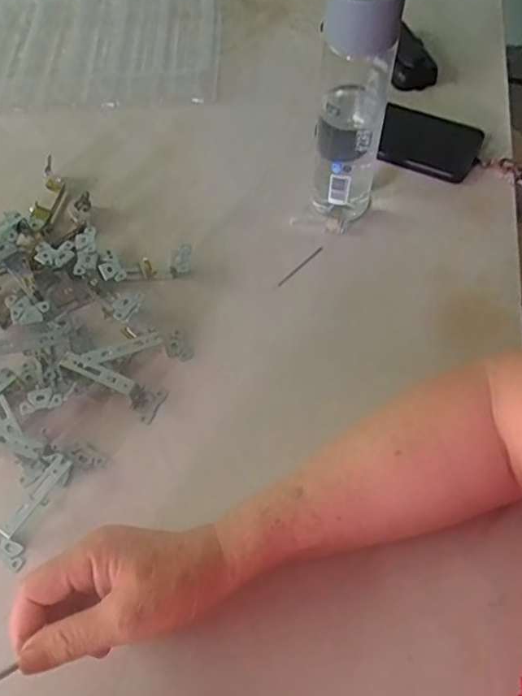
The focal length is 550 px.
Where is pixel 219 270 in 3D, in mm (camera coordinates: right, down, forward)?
(-39, -72, 529)

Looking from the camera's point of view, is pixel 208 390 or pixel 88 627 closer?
pixel 88 627

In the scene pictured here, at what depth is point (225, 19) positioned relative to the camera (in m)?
0.730

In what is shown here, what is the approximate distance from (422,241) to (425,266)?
29 mm

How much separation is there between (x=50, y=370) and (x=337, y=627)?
31.2 centimetres

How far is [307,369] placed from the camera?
0.475 meters

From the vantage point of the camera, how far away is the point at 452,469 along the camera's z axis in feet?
1.165

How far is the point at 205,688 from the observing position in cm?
34.3

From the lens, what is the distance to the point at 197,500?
0.409m

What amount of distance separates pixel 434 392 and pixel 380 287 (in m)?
0.172

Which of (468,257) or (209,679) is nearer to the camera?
(209,679)

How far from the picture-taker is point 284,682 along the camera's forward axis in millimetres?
341

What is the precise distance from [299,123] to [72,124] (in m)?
0.258

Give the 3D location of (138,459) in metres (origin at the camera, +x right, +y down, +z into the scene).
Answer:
(-0.098, 0.089, 0.432)

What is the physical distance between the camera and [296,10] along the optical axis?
0.737 m

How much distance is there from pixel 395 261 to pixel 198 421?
244 millimetres

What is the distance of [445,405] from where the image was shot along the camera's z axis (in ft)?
1.186

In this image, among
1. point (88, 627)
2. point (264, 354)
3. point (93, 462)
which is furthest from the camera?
point (264, 354)

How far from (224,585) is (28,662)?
0.119m

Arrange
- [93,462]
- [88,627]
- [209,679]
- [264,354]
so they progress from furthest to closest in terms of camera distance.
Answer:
[264,354] > [93,462] > [209,679] > [88,627]

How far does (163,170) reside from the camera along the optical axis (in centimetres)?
60.1

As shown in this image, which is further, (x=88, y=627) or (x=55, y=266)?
(x=55, y=266)

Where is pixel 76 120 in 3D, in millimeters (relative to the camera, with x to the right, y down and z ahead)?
(-210, -257, 652)
